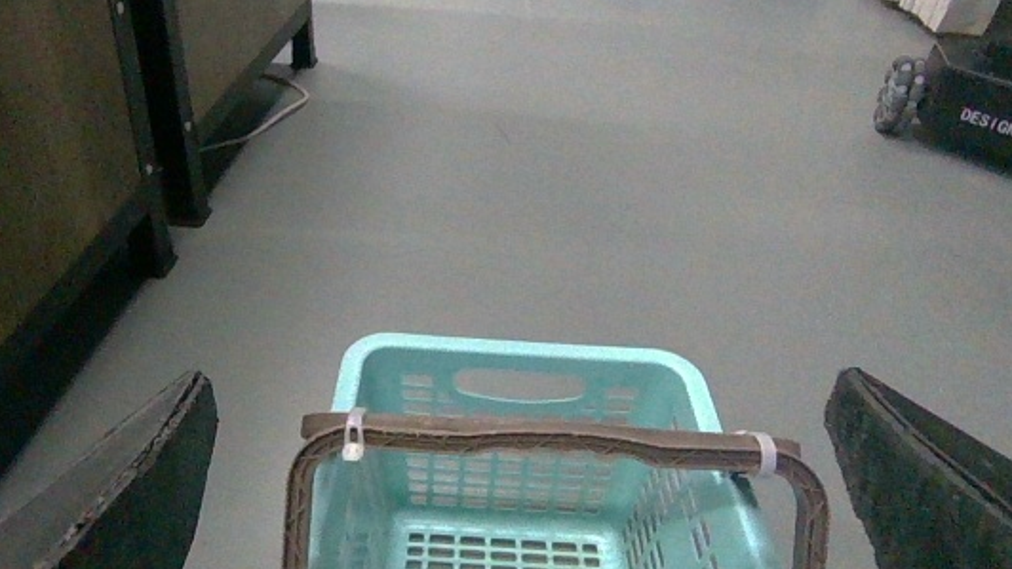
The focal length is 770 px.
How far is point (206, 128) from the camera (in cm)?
115.2
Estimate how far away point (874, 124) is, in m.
1.522
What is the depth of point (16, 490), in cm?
70.7
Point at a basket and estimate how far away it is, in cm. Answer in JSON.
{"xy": [491, 550], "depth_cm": 67.4}
